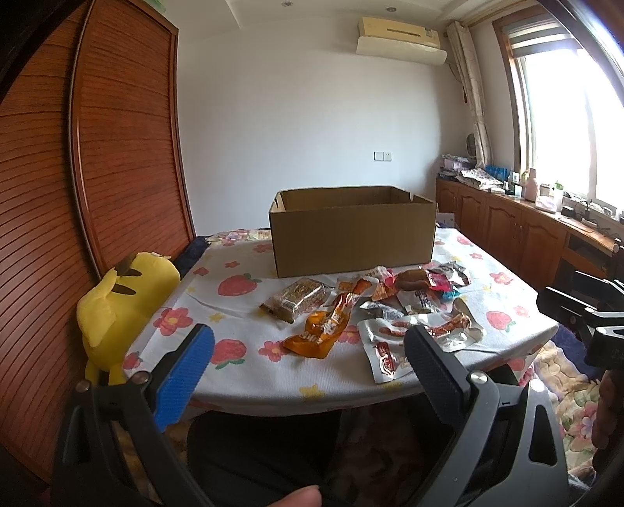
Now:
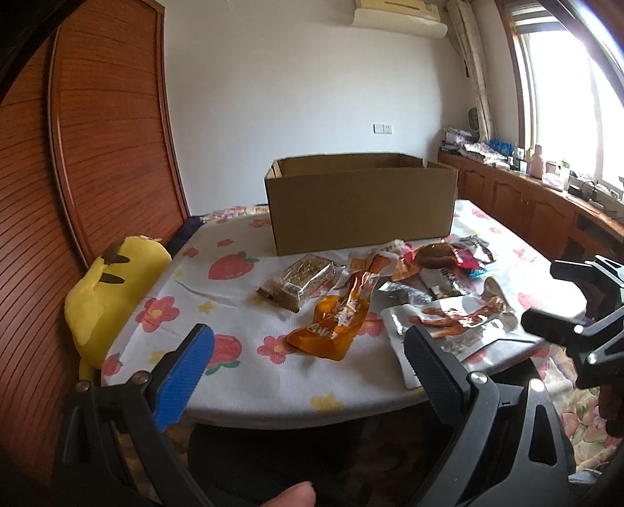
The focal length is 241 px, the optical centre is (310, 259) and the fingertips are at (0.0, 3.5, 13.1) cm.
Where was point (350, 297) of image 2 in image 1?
[335, 312]
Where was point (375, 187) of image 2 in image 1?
[363, 221]
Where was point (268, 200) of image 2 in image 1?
[271, 229]
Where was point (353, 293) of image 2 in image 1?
[337, 309]
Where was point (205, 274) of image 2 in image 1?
[215, 291]
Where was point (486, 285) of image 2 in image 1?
[454, 304]
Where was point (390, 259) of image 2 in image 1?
[372, 283]
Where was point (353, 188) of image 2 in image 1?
[344, 223]
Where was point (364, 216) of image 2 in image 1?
[353, 245]
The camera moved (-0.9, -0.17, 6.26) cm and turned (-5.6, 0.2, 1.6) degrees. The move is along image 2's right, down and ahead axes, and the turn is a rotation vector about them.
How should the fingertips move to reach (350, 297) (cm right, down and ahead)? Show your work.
In image 1: (335, 312)
Lens distortion: small
Corrected for the turn = (335, 312) rotated by (5.6, -0.2, -1.6) degrees = (335, 287)
Parallax in x = 335 - 350 = -15 px
Pixels from centre = 335 - 310 = 25 px
Depth = (focal length * move right - pixels from centre * move ahead) / parallax = (241 * (-0.9) - 25 * 6.26) / (-15) = (-216.9 - 156.5) / (-15) = -373.4 / (-15) = 24.9 cm
Right of the camera = (x - centre x) * depth / focal length = (350 - 310) * 24.9 / 241 = 4.1 cm
Down from the camera = (y - centre y) * depth / focal length = (297 - 259) * 24.9 / 241 = 3.9 cm
From the fingertips = (right, down, depth) - fingertips = (4.1, 3.9, 24.9) - (0.0, 3.5, 13.1) = (4.1, 0.4, 11.8) cm
Would the fingertips close on that exact spot? no
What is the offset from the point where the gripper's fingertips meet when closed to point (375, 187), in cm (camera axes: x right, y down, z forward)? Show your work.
In image 1: (363, 221)
Lens distortion: too large to triangulate
Depth: about 33.3 cm
Right of the camera: about 9.5 cm
Down from the camera: about -10.5 cm
From the fingertips = (right, down, depth) - fingertips = (9.5, -10.5, 33.3) - (0.0, 3.5, 13.1) = (9.5, -14.0, 20.2) cm
Would the fingertips close on that exact spot? no
